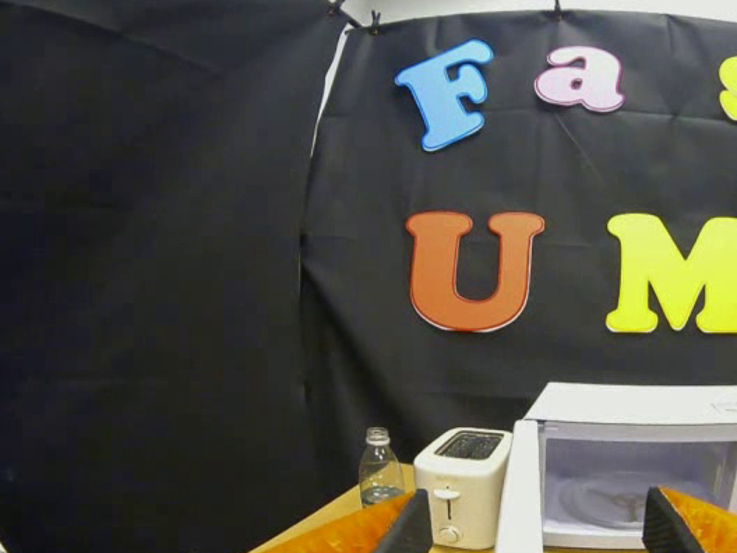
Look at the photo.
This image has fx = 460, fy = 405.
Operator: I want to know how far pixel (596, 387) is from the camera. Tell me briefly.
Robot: Looks like 62.9 cm.
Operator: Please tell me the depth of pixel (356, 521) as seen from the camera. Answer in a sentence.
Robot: It's roughly 12.0 cm from the lens.
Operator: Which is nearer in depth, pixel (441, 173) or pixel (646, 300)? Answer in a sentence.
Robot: It looks like pixel (646, 300) is nearer.
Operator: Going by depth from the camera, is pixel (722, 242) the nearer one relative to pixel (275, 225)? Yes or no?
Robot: Yes
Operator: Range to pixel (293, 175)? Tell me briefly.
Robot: About 102.3 cm from the camera.
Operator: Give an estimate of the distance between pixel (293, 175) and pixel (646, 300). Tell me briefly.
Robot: Around 84.7 cm.
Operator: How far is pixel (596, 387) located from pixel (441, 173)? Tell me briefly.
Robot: About 63.6 cm, straight-line.
